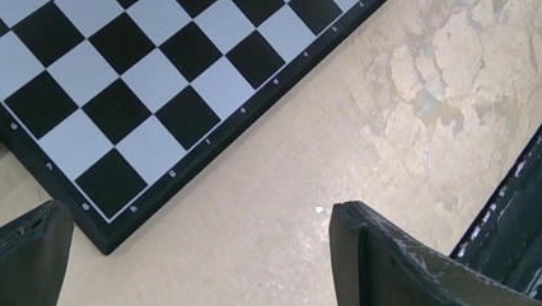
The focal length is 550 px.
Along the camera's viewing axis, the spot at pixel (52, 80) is 32.2 cm out.
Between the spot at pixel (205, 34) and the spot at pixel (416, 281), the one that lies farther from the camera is the spot at pixel (205, 34).
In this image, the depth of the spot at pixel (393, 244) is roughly 11.2 cm.
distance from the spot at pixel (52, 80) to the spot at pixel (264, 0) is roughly 15.3 cm
